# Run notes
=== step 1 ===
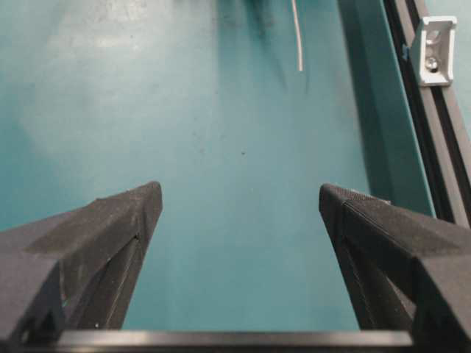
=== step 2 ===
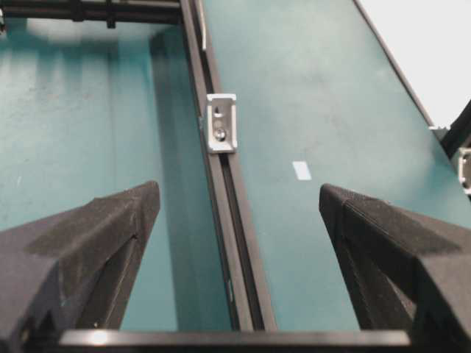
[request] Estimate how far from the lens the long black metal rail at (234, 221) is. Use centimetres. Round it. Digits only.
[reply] 27
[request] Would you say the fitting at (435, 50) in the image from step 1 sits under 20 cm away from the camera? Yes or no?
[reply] no
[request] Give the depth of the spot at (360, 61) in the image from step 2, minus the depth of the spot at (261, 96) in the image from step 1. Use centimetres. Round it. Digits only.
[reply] 15
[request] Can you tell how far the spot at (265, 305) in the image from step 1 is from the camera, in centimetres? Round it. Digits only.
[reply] 24
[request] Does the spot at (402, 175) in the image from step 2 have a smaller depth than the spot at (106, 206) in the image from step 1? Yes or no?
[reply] no
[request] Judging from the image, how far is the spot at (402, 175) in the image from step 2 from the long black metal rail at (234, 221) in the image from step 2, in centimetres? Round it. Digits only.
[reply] 17
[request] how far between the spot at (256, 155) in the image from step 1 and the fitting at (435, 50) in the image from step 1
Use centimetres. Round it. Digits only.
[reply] 12
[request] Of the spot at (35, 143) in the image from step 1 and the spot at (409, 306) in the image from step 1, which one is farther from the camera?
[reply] spot at (35, 143) in the image from step 1
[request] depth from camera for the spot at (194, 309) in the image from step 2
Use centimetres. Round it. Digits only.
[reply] 27
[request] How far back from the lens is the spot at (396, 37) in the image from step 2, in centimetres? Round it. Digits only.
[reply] 50
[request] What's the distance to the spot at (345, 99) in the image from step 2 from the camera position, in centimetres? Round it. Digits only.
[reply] 42
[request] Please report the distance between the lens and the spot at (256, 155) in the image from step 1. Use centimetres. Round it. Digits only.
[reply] 29
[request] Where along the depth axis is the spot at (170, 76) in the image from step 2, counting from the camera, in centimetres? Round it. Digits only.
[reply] 40
